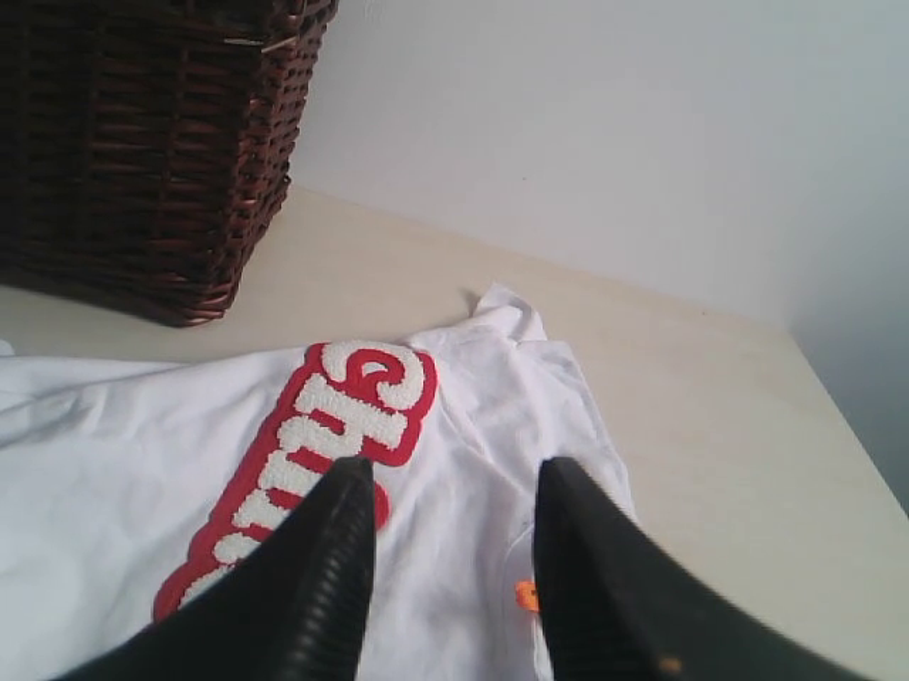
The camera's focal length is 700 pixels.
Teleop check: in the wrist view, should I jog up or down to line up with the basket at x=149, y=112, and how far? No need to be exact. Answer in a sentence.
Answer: Measured in the wrist cam image, the basket at x=149, y=112's vertical distance from the end effector's aim line is 4 cm up.
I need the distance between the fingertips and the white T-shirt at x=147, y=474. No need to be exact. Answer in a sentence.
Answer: Right now, the white T-shirt at x=147, y=474 is 29 cm from the gripper tips.
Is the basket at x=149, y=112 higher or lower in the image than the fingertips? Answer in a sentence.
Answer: The basket at x=149, y=112 is higher in the image.
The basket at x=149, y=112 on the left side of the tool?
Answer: yes
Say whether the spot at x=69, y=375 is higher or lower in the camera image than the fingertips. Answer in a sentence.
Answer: In the camera image, the spot at x=69, y=375 appears higher than the fingertips.
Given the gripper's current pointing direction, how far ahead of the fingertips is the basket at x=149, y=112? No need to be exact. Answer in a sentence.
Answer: Measured along the approach axis, the fingertips are short of the basket at x=149, y=112 by 31 cm.
